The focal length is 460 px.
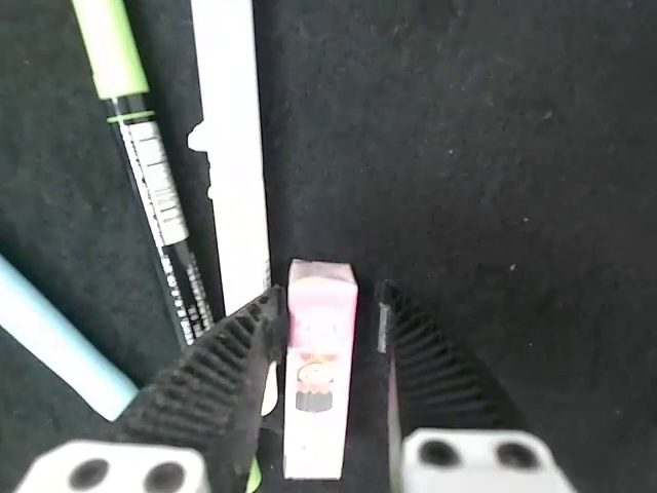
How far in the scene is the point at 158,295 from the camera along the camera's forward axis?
0.128m

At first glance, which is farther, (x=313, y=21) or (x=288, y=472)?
(x=288, y=472)

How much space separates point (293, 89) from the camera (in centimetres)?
10.9

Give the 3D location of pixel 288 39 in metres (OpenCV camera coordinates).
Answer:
(-0.008, -0.046, 0.105)

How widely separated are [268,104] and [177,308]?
0.057 metres

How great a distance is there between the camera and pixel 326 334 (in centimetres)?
11.9

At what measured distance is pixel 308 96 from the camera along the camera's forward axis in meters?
0.110

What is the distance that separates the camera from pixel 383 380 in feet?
0.457

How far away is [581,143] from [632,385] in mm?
78

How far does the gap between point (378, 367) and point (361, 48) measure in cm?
8.7

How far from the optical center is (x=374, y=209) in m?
0.121

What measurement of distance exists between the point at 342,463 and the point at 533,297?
0.079m

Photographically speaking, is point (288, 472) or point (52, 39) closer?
point (52, 39)

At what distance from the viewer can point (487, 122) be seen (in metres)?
0.113

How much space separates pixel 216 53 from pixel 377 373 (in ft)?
0.316

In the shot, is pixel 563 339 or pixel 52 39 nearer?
pixel 52 39

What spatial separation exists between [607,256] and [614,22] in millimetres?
59

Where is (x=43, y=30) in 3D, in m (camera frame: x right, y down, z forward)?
(-0.062, -0.047, 0.104)

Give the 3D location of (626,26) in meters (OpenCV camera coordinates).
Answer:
(0.070, -0.049, 0.106)

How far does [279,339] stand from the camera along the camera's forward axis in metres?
0.118

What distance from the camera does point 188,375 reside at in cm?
9.8
